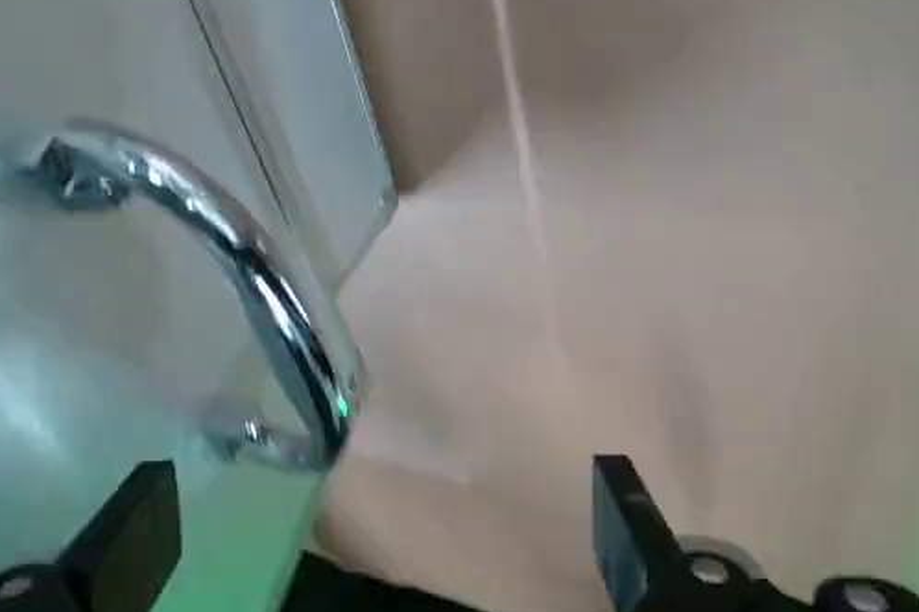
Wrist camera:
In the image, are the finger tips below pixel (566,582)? no
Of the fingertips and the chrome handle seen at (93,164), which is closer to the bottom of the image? the fingertips
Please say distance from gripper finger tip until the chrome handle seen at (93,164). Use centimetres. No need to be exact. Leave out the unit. 9
